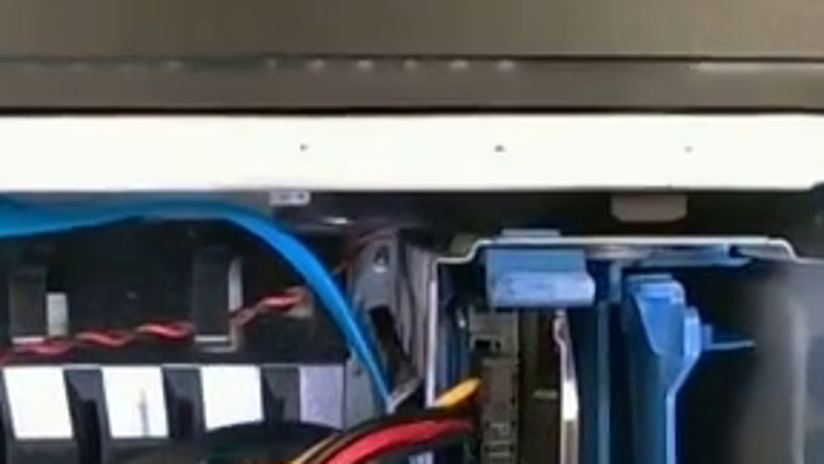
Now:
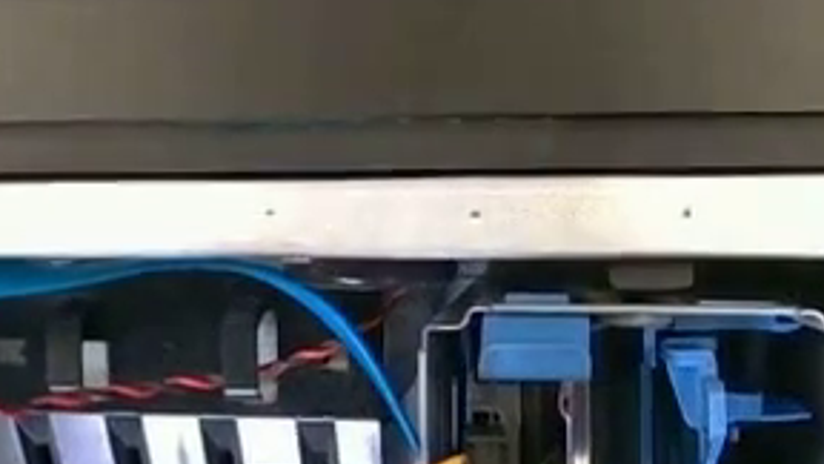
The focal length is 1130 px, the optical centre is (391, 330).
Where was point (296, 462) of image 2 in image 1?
[256, 411]
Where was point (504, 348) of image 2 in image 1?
[517, 276]
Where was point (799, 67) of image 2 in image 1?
[785, 18]
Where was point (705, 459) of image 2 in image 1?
[670, 382]
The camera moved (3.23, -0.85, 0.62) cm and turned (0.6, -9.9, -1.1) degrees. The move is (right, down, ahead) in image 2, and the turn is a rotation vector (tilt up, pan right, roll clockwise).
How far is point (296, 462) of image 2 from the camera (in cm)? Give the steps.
In image 1: (256, 411)
Lens distortion: small
Corrected for the turn = (256, 411) rotated by (-0.6, 9.9, 1.1) degrees = (450, 422)
Shift in x = 450 − 296 = 154 px
Pixels from centre = 450 − 391 = 59 px
Depth = (focal length × move right − pixels from centre × move ahead) ÷ shift = (1130 × 3.23 − 59 × 0.62) ÷ 154 = (3649.9 − 36.58) ÷ 154 = 3613.32 ÷ 154 = 23.5 cm
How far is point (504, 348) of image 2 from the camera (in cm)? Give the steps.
In image 1: (517, 276)
Lens distortion: small
Corrected for the turn = (517, 276) rotated by (-0.6, 9.9, 1.1) degrees = (721, 291)
Shift in x = 721 − 504 = 217 px
Pixels from centre = 721 − 391 = 330 px
Depth = (focal length × move right − pixels from centre × move ahead) ÷ shift = (1130 × 3.23 − 330 × 0.62) ÷ 217 = (3649.9 − 204.6) ÷ 217 = 3445.3 ÷ 217 = 15.9 cm
